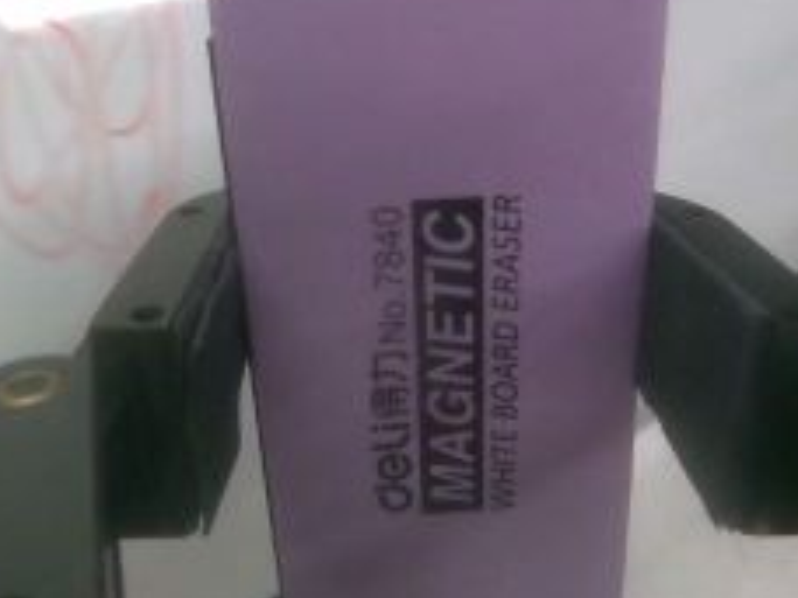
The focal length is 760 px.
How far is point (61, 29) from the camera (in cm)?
16.4
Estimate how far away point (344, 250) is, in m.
0.085
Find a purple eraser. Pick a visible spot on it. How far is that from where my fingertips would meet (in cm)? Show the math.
Where the fingertips would meet: pixel (433, 242), depth ≈ 11.2 cm
Purple eraser: pixel (439, 40), depth ≈ 7.9 cm
Forward = object depth - fingertip depth = 7.9 - 11.2 = -3.3 cm
Right of the fingertips ≈ -0.3 cm
Down from the fingertips ≈ -2.3 cm
Distance = √(forward² + right² + down²) = √((-3.3)² + (-0.3)² + (-2.3)²) = 4.0 cm
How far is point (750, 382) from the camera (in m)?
0.069
